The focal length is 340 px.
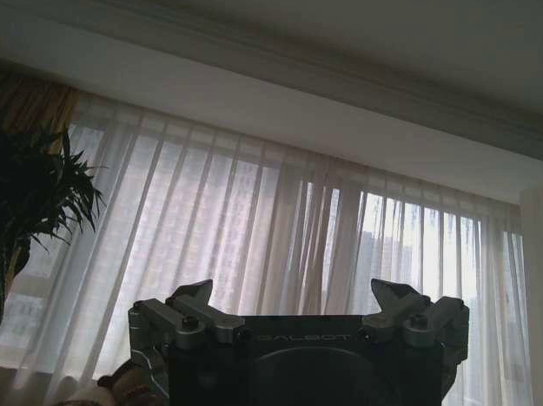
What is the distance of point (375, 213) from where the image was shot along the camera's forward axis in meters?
2.764

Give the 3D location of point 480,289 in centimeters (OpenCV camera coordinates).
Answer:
(170.1, 70.5, 273.8)

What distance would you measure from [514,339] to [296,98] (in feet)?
8.467

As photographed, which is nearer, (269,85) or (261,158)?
(269,85)

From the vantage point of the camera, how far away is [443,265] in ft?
8.946

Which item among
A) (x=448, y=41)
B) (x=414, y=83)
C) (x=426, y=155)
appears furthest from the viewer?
(x=426, y=155)

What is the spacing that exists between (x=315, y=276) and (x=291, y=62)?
4.780 feet

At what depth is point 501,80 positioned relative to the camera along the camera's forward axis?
1.841 m

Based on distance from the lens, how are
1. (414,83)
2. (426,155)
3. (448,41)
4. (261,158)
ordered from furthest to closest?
(261,158) > (426,155) > (414,83) > (448,41)

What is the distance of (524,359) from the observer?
2644 mm

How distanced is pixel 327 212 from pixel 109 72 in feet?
5.745

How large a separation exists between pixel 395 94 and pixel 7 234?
208.7cm

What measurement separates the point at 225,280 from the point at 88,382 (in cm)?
98.5

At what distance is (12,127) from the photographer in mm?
2160

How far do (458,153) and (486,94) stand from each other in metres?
0.374

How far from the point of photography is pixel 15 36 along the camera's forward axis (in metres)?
1.883

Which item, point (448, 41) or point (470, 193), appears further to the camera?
point (470, 193)

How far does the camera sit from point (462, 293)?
2559 mm

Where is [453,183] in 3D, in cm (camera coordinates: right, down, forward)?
(141.3, -15.2, 263.1)

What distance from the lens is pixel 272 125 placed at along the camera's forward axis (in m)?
2.320

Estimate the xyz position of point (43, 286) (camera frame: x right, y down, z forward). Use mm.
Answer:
(-1443, 531, 2155)

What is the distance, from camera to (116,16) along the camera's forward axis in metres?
1.756

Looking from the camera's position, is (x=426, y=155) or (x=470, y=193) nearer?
(x=426, y=155)
